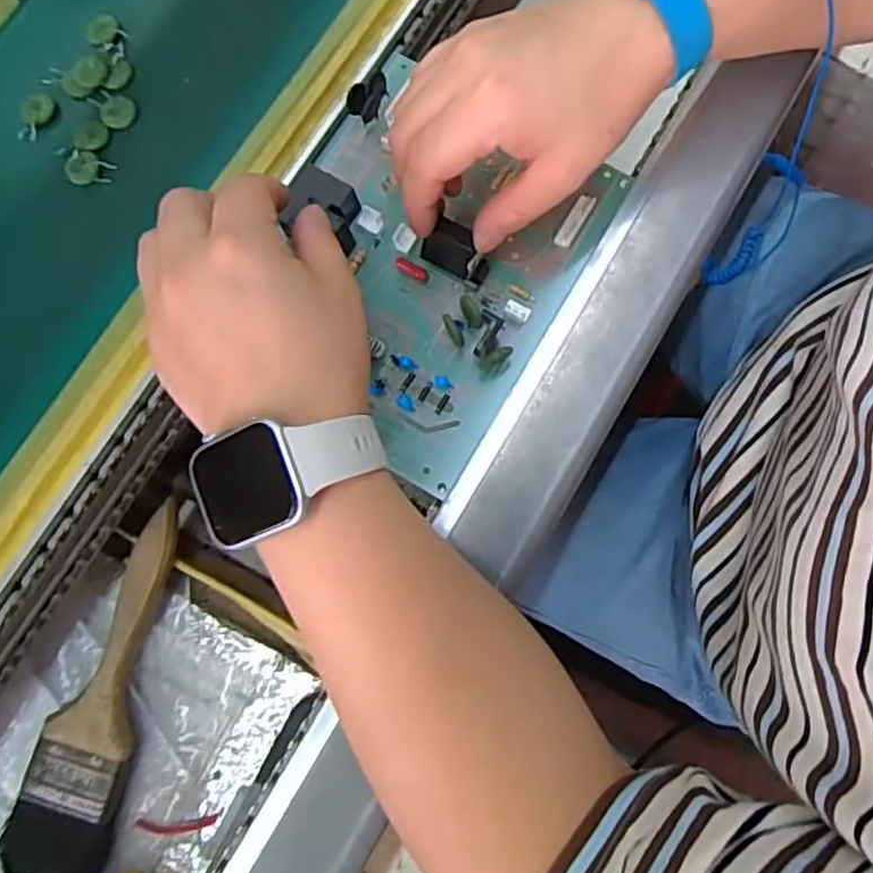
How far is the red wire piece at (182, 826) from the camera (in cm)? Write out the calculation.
Opposite edges: (135, 828), (217, 823)
Real size ≈ 4.4 cm
Size in pixels = √((217 - 135)² + (828 - 823)²) = 82 px
Focal length ≈ 690 px
Depth = focal length · real size / size in pixels = 690 · 4.4 / 82 = 37.0 cm
